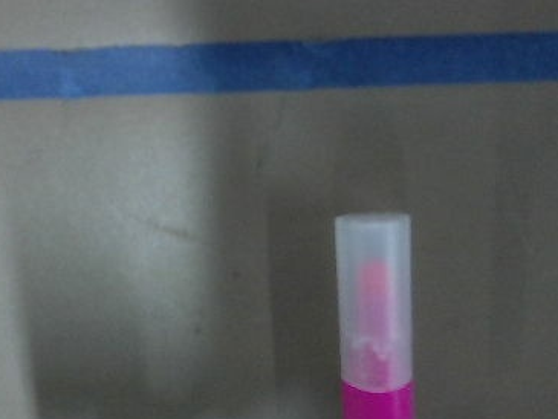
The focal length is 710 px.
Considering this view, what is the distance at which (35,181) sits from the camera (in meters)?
0.152

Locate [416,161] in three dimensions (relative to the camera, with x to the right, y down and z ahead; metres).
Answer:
(0.030, -0.010, 0.155)

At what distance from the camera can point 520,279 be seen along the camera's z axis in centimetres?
15.9

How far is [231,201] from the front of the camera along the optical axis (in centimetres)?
15.4

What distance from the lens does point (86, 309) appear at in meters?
0.156

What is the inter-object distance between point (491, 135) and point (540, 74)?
0.053ft

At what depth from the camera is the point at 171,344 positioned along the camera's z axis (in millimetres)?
158

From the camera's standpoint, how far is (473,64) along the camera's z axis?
15.2cm

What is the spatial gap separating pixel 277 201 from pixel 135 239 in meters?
0.032

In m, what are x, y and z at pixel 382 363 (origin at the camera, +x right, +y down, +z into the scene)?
(0.023, 0.034, 0.153)

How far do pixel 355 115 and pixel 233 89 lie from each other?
26 mm

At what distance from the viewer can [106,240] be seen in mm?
155

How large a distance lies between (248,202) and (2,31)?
61 mm

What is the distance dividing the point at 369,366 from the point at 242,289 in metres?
0.033

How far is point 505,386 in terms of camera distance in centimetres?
16.2

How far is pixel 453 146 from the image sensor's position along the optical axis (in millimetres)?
154

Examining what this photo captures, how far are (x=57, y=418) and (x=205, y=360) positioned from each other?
3.7cm

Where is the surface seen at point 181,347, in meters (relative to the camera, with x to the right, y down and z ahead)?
(-0.022, 0.031, 0.158)
